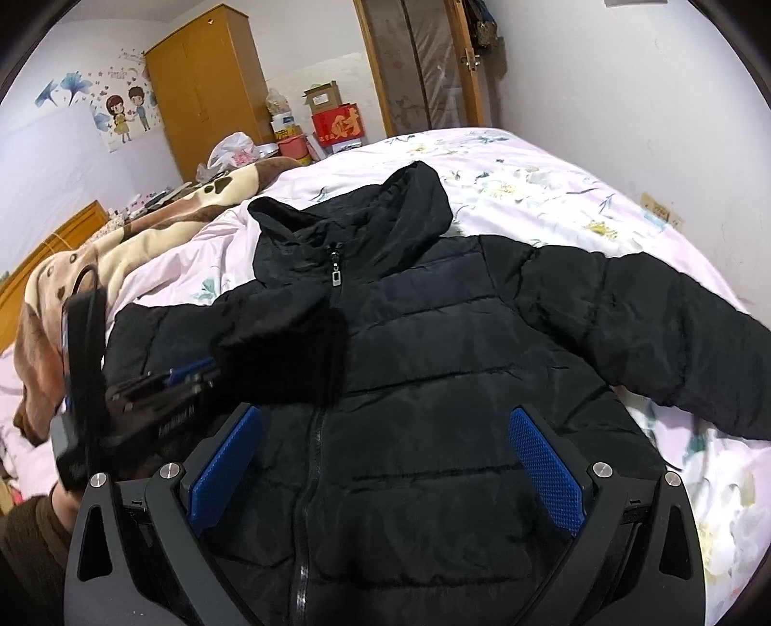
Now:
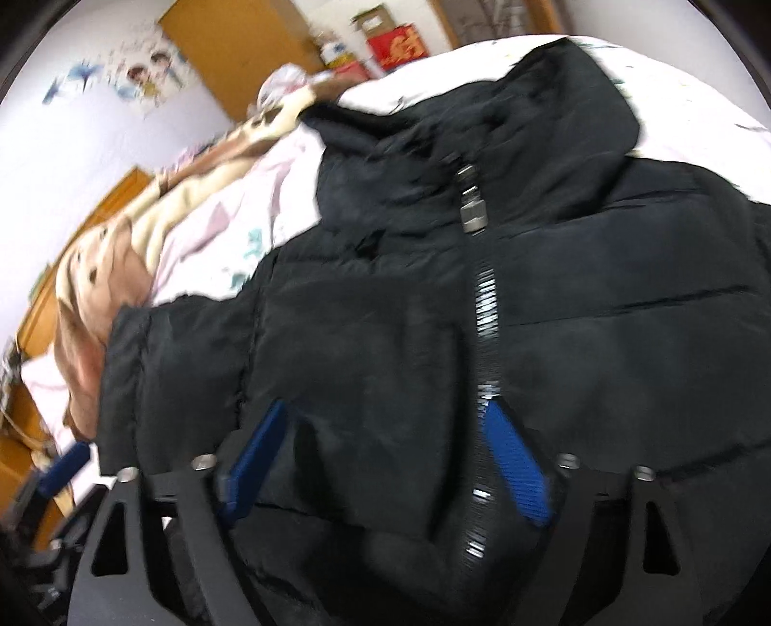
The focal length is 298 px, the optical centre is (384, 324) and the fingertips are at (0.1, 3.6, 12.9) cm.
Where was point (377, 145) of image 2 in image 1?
[294, 233]
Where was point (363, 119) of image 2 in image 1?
[288, 213]
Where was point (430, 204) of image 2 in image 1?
[315, 272]
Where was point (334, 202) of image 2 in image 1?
[264, 266]
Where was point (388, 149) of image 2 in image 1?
[299, 237]
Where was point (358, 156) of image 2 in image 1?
[281, 240]
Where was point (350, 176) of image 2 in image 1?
[275, 252]
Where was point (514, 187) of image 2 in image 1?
[361, 261]
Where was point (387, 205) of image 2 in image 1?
[293, 271]
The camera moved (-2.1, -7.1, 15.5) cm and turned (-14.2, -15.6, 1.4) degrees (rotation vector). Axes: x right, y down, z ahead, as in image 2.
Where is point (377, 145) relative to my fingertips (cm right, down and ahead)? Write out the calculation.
In image 1: (294, 233)
Lens distortion: too large to triangulate
Depth by eye ~ 21.4 cm
Right of the camera ~ -0.5 cm
Down from the camera ~ -14.8 cm
From the fingertips = (right, down, depth) - fingertips = (-0.5, -14.8, 21.4) - (0.1, 3.6, 12.9) = (-0.6, -18.4, 8.5) cm
Between the fingers? no
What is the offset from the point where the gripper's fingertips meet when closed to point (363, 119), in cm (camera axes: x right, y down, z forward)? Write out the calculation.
In image 1: (288, 213)
Lens distortion: too large to triangulate
Depth by eye ~ 23.8 cm
Right of the camera ~ -2.0 cm
Down from the camera ~ -19.9 cm
From the fingertips = (right, down, depth) - fingertips = (-2.0, -19.9, 23.8) - (0.1, 3.6, 12.9) = (-2.1, -23.5, 10.9) cm
Between the fingers? no
